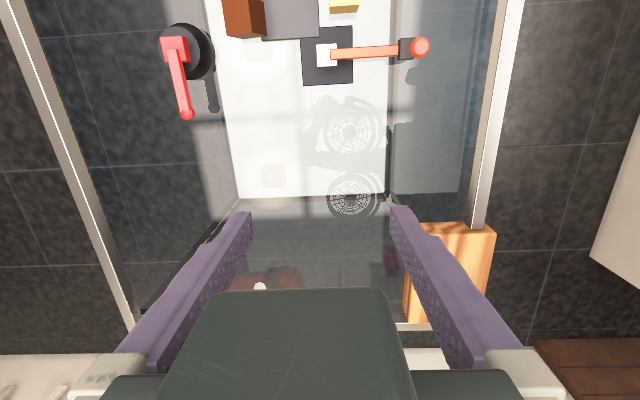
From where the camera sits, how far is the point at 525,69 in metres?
1.26

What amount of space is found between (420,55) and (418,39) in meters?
0.02

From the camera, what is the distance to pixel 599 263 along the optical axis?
5.341ft

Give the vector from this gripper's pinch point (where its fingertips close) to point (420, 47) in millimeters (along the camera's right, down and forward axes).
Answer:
(151, -242, 256)

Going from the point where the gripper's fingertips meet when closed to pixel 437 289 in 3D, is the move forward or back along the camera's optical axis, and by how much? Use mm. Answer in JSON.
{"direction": "back", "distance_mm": 73}

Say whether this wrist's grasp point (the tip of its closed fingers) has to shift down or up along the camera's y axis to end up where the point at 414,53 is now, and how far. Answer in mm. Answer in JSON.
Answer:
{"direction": "up", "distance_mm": 235}

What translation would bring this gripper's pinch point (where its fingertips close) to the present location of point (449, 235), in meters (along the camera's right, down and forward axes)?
(0.255, 0.057, 0.387)

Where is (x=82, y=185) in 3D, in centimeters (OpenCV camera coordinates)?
(-47.2, -2.9, 56.1)

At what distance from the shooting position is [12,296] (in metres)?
1.84

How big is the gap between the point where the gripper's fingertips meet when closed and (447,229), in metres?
0.48

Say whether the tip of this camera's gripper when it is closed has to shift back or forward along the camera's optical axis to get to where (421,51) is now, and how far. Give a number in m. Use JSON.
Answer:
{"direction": "forward", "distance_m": 0.258}

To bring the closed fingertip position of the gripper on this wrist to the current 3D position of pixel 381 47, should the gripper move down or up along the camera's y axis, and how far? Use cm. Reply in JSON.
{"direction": "up", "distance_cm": 25.3}

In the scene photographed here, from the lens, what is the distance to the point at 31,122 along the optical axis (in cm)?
141.1

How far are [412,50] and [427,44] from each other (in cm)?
2.2

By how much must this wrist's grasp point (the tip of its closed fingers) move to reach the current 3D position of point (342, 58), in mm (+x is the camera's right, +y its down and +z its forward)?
(36, -240, 285)

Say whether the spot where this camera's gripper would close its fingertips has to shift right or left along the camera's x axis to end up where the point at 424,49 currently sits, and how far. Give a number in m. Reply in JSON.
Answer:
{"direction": "right", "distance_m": 0.157}

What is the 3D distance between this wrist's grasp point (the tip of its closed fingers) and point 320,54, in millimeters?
385

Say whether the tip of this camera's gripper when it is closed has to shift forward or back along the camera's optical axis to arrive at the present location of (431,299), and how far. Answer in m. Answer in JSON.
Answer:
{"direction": "back", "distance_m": 0.071}

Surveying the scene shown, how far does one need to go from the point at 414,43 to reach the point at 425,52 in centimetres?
2.2

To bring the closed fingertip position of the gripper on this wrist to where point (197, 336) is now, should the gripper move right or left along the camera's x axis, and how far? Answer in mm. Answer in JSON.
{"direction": "left", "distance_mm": 18}
